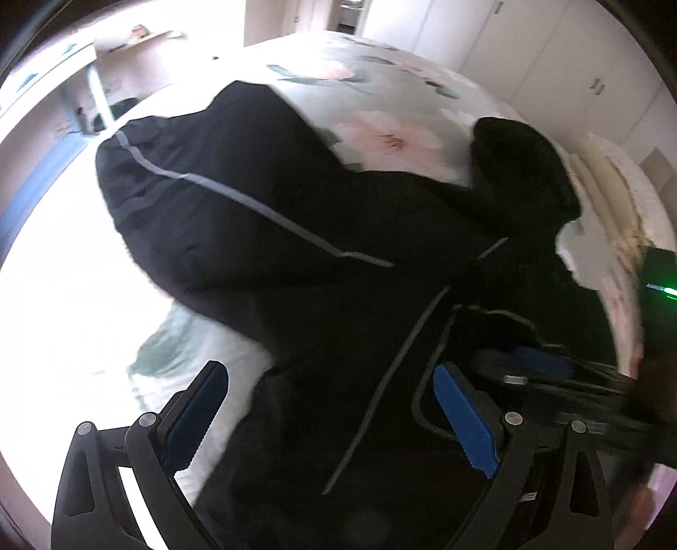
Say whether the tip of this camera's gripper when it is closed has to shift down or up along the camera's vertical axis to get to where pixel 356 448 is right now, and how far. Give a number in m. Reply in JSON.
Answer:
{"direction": "down", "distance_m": 0.087}

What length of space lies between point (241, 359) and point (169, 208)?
5.65 inches

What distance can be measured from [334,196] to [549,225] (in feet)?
1.242

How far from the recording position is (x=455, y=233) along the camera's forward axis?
27.9 centimetres

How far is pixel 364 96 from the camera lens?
0.430 m

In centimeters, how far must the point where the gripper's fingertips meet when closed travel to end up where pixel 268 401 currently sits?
7.5

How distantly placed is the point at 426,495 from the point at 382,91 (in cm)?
69.6

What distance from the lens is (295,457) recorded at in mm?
160

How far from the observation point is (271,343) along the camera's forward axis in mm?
191

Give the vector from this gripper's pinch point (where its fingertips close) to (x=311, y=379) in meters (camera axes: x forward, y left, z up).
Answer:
(0.054, 0.015, -0.032)

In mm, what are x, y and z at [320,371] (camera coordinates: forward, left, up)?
(188, 9, -61)

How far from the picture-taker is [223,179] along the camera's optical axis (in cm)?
18.2

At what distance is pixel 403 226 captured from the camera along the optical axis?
0.867ft

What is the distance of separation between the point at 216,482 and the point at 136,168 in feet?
1.146

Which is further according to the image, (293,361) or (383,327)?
(383,327)

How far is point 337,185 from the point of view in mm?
255

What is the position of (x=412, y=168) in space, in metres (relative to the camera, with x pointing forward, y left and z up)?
(0.345, -0.118, 0.178)

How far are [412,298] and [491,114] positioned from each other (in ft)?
2.821

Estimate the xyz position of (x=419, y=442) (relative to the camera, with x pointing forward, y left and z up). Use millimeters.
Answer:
(182, -73, -128)

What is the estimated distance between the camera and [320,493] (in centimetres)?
15.3

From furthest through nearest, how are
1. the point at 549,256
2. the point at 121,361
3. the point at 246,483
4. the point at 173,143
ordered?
the point at 549,256, the point at 173,143, the point at 121,361, the point at 246,483

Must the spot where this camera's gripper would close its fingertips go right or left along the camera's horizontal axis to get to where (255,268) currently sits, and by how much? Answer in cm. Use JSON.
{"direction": "left", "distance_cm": 5.7}

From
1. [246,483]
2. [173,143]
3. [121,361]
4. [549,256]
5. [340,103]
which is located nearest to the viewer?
[246,483]

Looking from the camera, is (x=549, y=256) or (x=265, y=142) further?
(x=549, y=256)

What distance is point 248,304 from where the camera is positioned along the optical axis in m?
0.191

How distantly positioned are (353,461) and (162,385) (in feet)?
0.538

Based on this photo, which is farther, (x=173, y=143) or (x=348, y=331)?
(x=173, y=143)
